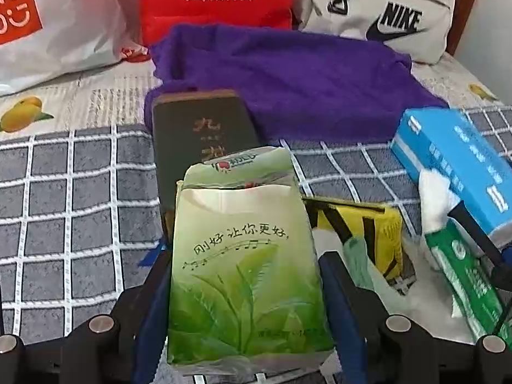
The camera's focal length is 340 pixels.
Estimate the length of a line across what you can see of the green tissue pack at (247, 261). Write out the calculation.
True size ≈ 4.7 cm
Endpoints: (171, 271), (315, 253)
Apparent size = √((315 - 171)² + (271 - 253)²) = 145 px
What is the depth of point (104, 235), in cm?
24.2
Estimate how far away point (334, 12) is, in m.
0.466
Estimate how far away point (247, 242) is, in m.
0.108
